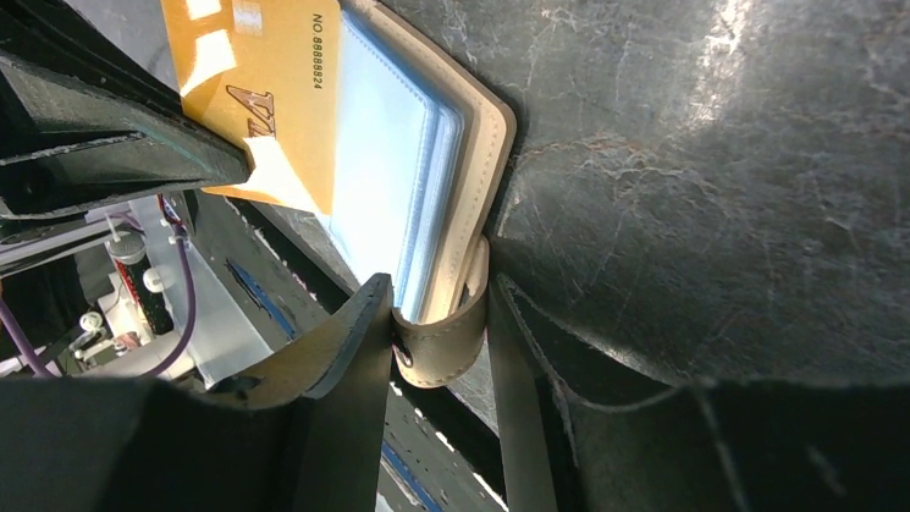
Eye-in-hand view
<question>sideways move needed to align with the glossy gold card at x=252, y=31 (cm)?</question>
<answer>Left 5.7 cm.</answer>
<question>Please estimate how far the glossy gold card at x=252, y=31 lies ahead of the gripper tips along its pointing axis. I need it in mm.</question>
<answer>62 mm.</answer>
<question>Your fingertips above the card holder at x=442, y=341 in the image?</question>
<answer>Yes.</answer>
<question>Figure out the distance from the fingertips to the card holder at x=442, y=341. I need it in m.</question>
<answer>0.017 m.</answer>
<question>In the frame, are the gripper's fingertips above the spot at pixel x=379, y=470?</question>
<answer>Yes.</answer>
